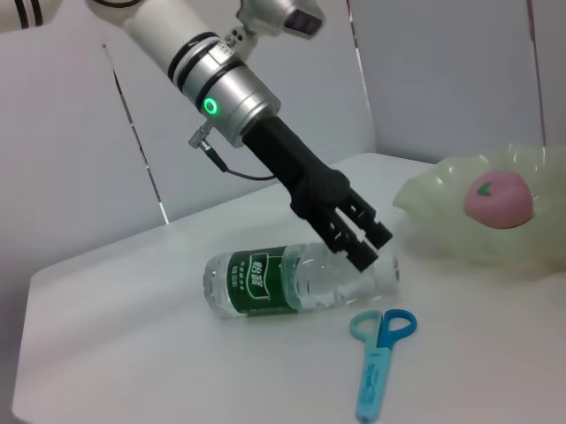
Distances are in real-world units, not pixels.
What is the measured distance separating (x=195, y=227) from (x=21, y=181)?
26.2 cm

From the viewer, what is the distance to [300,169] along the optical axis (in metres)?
0.425

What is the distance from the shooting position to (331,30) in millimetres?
912

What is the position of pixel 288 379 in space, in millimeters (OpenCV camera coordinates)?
(0, 126, 407)

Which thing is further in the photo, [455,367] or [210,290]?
[210,290]

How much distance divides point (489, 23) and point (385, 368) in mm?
449

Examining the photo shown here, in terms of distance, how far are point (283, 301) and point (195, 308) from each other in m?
0.126

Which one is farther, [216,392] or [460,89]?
[460,89]

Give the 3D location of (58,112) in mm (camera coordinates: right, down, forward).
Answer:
(-341, -149, 800)

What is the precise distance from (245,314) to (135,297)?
0.176 m

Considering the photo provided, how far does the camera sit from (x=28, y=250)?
32.64 inches

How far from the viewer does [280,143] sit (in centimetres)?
42.8

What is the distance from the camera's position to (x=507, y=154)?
1.981ft

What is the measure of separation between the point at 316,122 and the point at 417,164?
0.206 meters

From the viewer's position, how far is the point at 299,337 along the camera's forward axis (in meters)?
0.457

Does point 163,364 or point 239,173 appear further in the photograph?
point 239,173

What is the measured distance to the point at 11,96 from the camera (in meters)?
0.772

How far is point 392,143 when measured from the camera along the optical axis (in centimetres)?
95.0

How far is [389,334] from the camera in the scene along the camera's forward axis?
0.420m

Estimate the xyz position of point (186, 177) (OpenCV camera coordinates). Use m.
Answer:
(-0.172, -0.059, 0.894)

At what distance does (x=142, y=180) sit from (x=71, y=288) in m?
0.226

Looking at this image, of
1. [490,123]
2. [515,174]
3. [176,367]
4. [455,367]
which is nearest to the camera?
[455,367]

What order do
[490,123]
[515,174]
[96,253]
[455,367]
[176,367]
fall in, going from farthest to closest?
[96,253] → [490,123] → [515,174] → [176,367] → [455,367]
